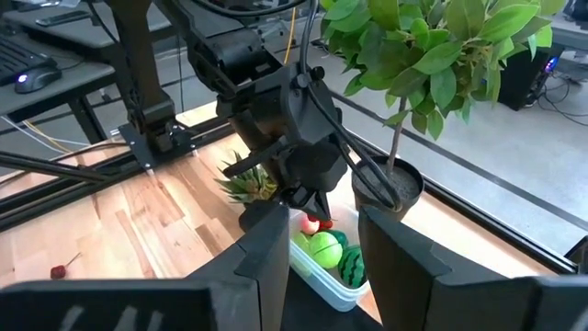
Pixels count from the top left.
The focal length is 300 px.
Estimate depth: the spot at column 289, row 188.
a. 38.4 cm
b. 81.0 cm
-> a. 38.4 cm
What's the range from the camera to the spot at column 288, row 180?
a. 21.1 cm
b. 38.0 cm
c. 6.5 cm
d. 11.7 cm
-> b. 38.0 cm
Depth of the spot at column 216, row 150 from the viewer?
a. 28.8 cm
b. 45.8 cm
c. 18.1 cm
d. 72.8 cm
-> d. 72.8 cm
Is it the case that the spot at column 512, row 123 is closer to the camera than the spot at column 222, row 183?
a. No
b. Yes
-> a. No
Estimate the camera's range to the spot at column 271, row 181.
a. 53.4 cm
b. 103.7 cm
-> a. 53.4 cm
For this image, is the spot at column 401, row 261 less than 5 cm away from the camera?
a. No
b. Yes
-> a. No
Can you estimate how far the spot at column 222, row 183 is from the spot at column 512, row 123?
a. 558.0 cm
b. 785.6 cm
c. 396.4 cm
d. 281.6 cm
-> d. 281.6 cm
I'd like to know the distance between the spot at column 288, row 180 and the spot at column 289, row 188.
-> 1.2 cm
